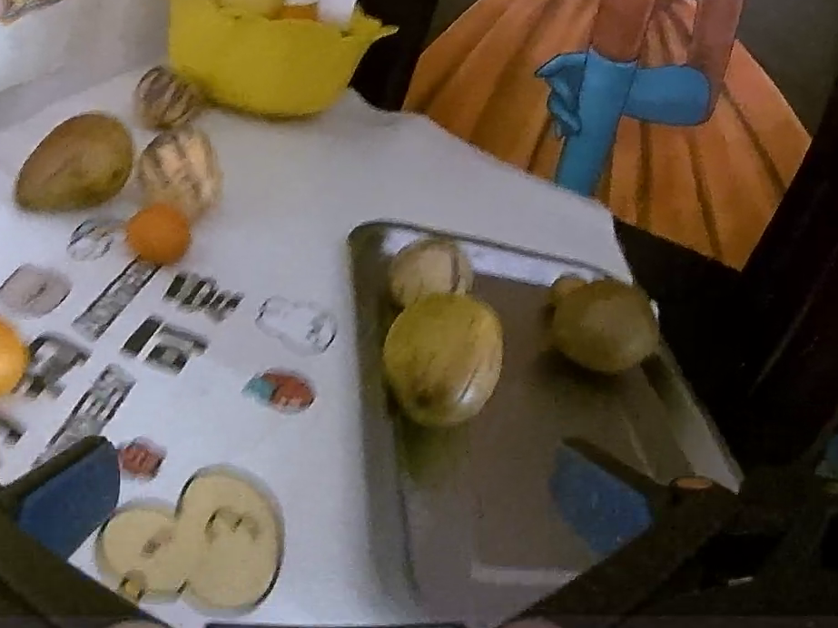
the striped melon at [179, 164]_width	45 mm
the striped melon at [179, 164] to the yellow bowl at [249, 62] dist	194 mm
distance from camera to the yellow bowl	523 mm
